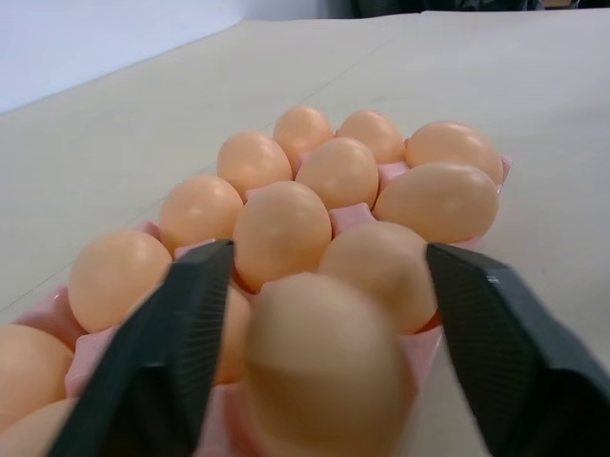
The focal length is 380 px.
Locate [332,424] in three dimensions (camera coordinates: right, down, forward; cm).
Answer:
(0.6, 4.0, 7.6)

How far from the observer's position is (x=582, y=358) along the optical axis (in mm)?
60

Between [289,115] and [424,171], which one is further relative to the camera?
[289,115]

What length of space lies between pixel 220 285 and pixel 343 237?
0.054 metres

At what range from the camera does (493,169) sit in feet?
0.556

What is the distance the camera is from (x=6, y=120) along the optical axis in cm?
49.2

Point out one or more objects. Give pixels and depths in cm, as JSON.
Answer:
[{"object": "egg", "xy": [324, 357], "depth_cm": 8.0}]

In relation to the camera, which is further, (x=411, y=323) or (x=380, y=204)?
(x=380, y=204)

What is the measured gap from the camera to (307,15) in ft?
3.004

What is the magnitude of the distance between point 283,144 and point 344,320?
13.9cm

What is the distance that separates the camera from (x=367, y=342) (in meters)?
0.084

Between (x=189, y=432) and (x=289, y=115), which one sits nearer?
(x=189, y=432)

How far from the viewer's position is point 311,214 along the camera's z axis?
135mm

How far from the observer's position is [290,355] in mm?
82

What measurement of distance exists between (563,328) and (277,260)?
0.087 meters

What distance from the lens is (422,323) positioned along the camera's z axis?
0.108m

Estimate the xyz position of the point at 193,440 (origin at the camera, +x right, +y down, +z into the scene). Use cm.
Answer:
(-2.0, 3.8, 6.8)

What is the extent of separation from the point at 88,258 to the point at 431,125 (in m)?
0.161
